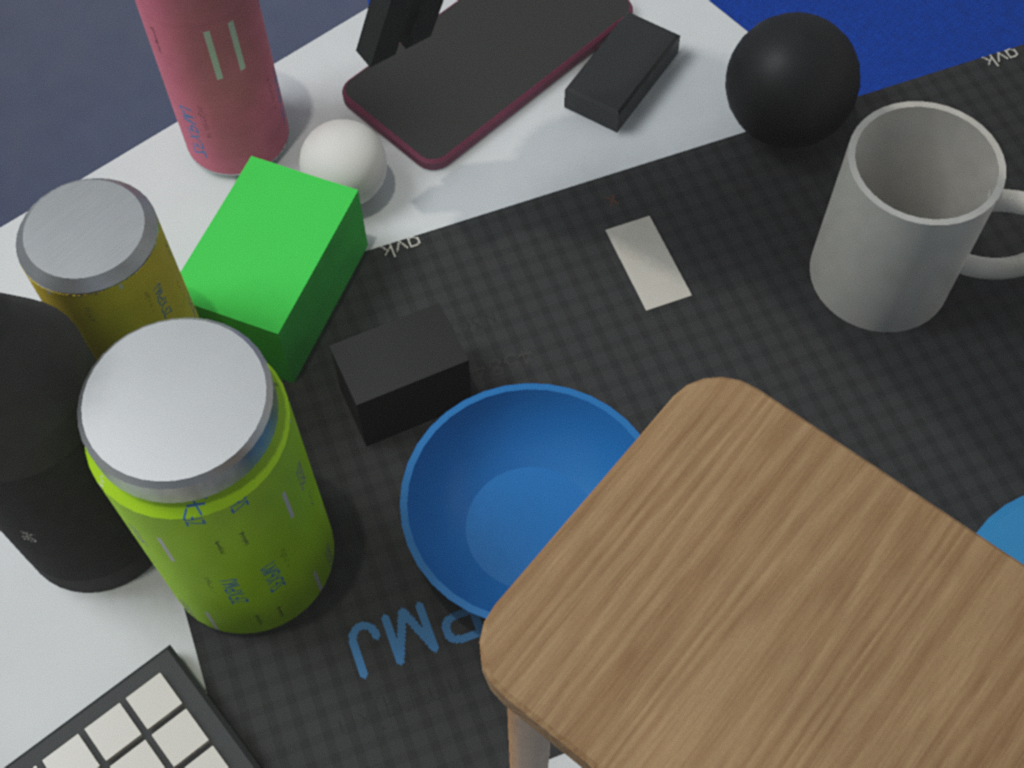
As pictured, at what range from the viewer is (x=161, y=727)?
516 millimetres

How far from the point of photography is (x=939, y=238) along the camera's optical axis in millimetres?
553

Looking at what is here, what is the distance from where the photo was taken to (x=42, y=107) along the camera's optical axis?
0.971 m

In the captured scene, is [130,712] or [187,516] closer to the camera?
[187,516]

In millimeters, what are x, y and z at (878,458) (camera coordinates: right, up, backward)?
(164, -33, -588)

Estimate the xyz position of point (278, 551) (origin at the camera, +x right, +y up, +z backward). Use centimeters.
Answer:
(-8.8, -6.3, -49.2)

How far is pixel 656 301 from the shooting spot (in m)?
0.630

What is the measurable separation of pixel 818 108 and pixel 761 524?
0.408m

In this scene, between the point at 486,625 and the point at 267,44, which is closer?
the point at 486,625

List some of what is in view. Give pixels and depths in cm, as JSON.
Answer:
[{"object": "block", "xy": [277, 260], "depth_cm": 58.9}, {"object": "phone", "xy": [476, 71], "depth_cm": 69.0}]

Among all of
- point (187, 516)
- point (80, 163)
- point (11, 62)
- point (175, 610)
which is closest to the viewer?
point (187, 516)

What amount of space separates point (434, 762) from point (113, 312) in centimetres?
21.7

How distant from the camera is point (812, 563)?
0.259 meters

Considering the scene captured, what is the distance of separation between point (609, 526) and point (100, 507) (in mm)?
301

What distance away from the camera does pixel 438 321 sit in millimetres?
578

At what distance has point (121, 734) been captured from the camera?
515 mm

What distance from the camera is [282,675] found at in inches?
21.37

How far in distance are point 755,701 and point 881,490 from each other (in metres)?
0.052
